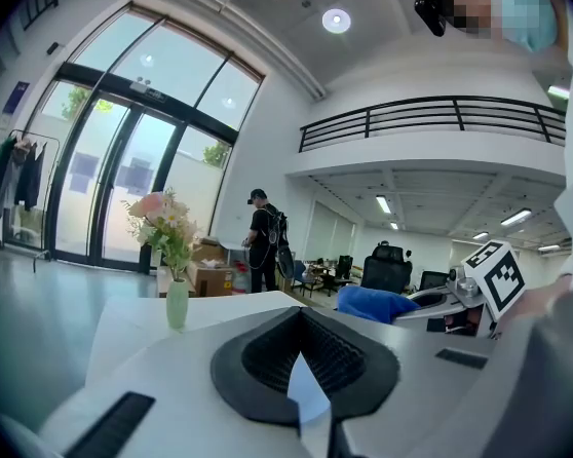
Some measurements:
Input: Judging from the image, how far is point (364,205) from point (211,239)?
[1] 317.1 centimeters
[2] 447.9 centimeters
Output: 2
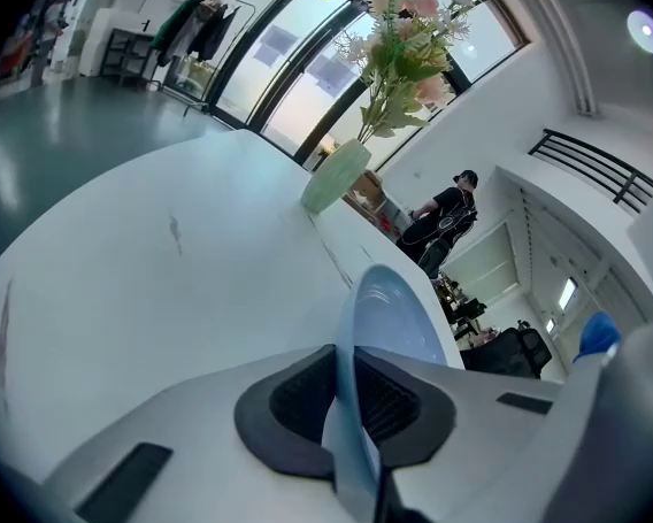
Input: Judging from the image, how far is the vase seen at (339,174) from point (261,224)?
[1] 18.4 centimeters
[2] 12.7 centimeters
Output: 2
